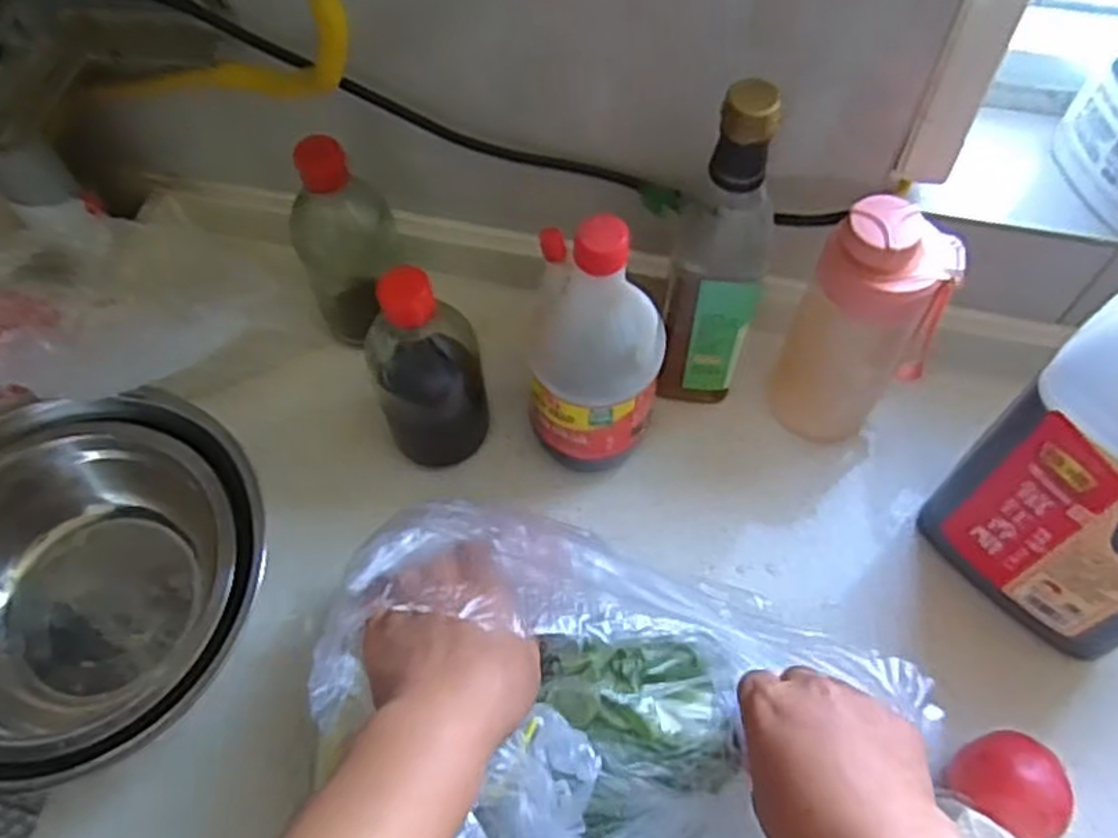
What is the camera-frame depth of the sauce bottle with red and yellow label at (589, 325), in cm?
54.1
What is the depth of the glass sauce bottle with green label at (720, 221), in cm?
56.6
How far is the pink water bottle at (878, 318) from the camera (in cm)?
57.3
